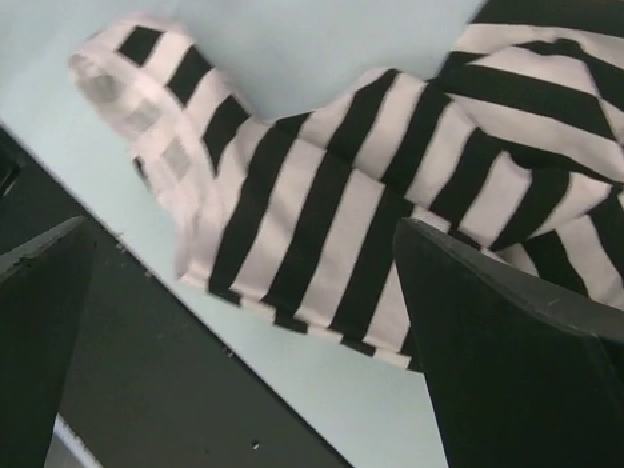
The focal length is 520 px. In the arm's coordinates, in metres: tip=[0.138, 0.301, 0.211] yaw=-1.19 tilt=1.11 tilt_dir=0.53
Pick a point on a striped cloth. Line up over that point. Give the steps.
Striped cloth: at (530, 152)
Spot straight below the gripper: (327, 251)
Offset right in the picture ≈ 0.113 m
Offset up in the picture ≈ 0.053 m
Picture right, in the arm's axes = (cos(yaw), sin(yaw)) = (cos(-1.19), sin(-1.19)) = (0.372, -0.928)
Picture up, in the arm's axes = (-sin(yaw), cos(yaw)) = (0.928, 0.372)
Move = offset right · picture right + offset up · picture up = 0.113 · (0.372, -0.928) + 0.053 · (0.928, 0.372) = (0.091, -0.085) m
Target = tip + move = (0.138, 0.301) + (0.091, -0.085) = (0.229, 0.216) m
Distance to move = √(0.091² + (-0.085)²) = 0.125 m
Lined up already (within 0.02 m)? 0.125 ≥ 0.02, so no
